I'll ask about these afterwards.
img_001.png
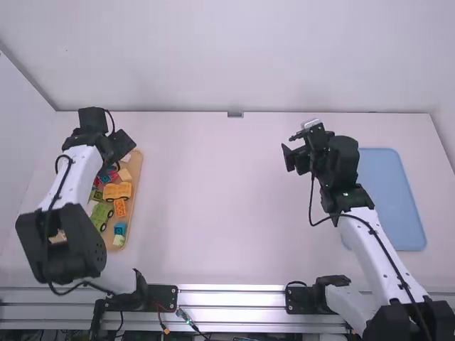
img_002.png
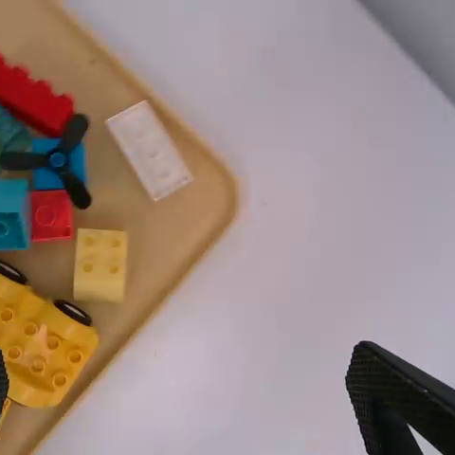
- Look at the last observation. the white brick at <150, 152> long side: 6.4 cm.
